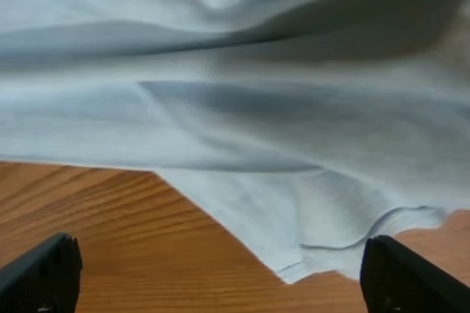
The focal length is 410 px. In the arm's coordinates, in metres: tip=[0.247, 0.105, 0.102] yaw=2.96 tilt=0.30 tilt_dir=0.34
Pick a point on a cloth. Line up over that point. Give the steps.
Cloth: pixel (278, 40)
Spot straight below the gripper: (291, 39)
Gap right in the image ≈ -0.006 m
Gap up in the image ≈ -0.001 m
Image right, in the arm's axes = (cos(yaw), sin(yaw)) = (cos(2.96), sin(2.96)) = (-0.984, 0.181)
Image up, in the arm's axes = (-sin(yaw), cos(yaw)) = (-0.181, -0.984)
Move = gap right × image right + gap up × image up = -0.006 × (-0.984, 0.181) + (-0.001) × (-0.181, -0.984) = (0.006, 0.000) m
Target = tip + move = (0.247, 0.105) + (0.006, 0.000) = (0.253, 0.105) m
Distance to move = √(0.006² + 0.000²) = 0.006 m
Lined up already (within 0.02 m)? 0.006 < 0.02, so yes
